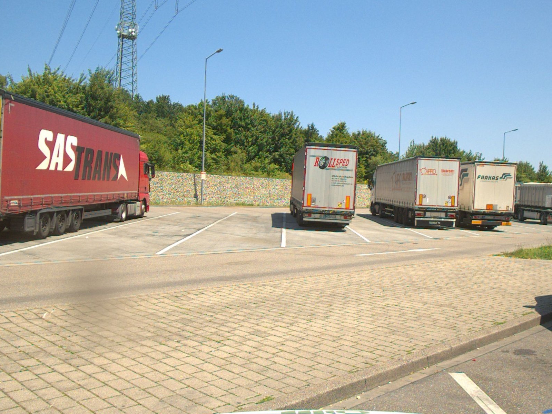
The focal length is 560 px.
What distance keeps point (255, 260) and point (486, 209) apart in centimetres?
2268

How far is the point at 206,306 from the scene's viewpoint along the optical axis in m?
7.27

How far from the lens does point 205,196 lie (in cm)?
4925

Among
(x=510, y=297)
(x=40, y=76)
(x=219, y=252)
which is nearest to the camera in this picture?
(x=510, y=297)

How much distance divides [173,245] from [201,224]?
31.2 feet

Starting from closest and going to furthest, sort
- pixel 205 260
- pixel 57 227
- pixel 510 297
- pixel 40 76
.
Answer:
pixel 510 297 → pixel 205 260 → pixel 57 227 → pixel 40 76

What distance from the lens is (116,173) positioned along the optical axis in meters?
24.6

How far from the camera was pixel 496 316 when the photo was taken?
7257 millimetres

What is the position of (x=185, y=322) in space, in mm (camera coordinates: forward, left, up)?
(6498, 1045, -1269)

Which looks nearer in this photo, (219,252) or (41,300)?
(41,300)

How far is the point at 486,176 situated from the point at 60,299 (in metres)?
29.1

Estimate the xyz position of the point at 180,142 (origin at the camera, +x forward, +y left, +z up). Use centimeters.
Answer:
(5173, 877, 569)

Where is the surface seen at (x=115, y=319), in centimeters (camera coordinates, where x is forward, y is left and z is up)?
(650, 185, -124)

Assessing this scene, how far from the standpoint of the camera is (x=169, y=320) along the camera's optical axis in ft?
21.2

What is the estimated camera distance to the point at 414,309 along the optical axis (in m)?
7.50

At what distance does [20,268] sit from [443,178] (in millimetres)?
25011

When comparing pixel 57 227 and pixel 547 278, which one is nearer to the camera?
pixel 547 278

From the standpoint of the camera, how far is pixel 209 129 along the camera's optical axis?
181ft

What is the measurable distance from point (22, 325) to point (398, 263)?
953 cm

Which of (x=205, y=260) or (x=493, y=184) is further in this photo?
(x=493, y=184)

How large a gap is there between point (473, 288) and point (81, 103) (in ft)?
133

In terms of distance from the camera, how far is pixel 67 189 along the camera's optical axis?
63.3ft

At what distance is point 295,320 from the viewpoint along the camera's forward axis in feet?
22.0
